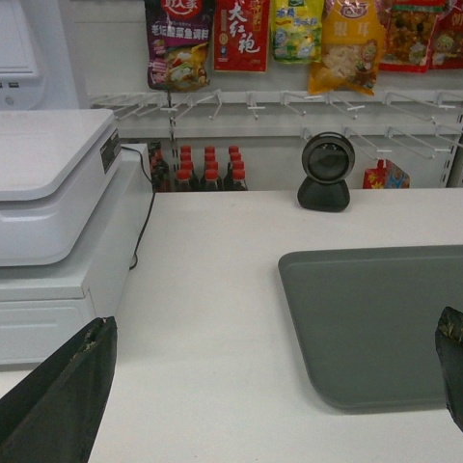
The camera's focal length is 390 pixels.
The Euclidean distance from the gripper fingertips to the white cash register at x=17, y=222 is 28.7 centimetres.
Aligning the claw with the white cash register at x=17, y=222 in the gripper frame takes 18.6 centimetres left and 7.7 centimetres down.
